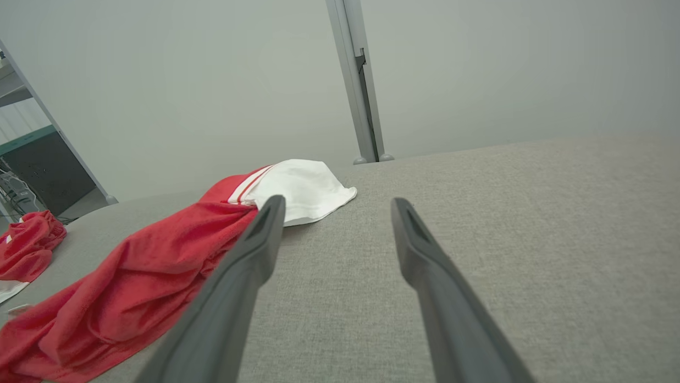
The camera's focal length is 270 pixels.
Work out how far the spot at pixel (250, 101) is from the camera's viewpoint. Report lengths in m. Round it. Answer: 0.69 m.
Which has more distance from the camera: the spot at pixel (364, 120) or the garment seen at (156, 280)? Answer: The spot at pixel (364, 120).
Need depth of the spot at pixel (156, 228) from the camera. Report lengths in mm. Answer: 211 mm.
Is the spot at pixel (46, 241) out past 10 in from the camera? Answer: Yep.
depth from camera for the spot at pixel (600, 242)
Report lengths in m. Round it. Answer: 0.19 m.
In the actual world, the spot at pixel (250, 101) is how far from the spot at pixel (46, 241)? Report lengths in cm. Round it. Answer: 48 cm.
